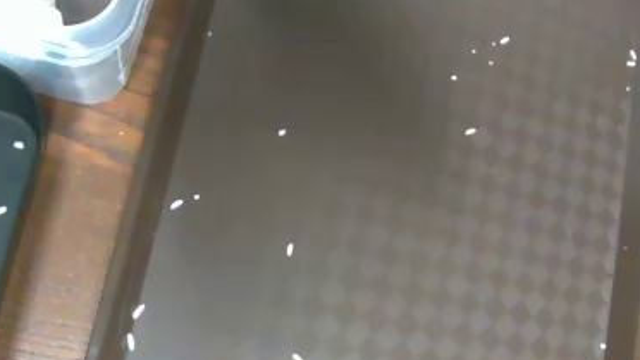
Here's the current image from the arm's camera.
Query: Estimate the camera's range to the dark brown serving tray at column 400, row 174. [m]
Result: 0.311 m.
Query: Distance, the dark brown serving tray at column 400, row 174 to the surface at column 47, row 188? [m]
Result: 0.175 m.
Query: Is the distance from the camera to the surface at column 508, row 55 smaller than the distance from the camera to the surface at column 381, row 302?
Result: No.
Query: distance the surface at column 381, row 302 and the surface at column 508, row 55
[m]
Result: 0.172 m.
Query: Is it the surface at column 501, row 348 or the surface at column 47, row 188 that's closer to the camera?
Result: The surface at column 47, row 188.
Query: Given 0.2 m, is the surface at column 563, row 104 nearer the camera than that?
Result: No.
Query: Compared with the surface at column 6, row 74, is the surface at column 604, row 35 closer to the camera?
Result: No.
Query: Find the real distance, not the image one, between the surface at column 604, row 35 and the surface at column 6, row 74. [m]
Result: 0.346 m.
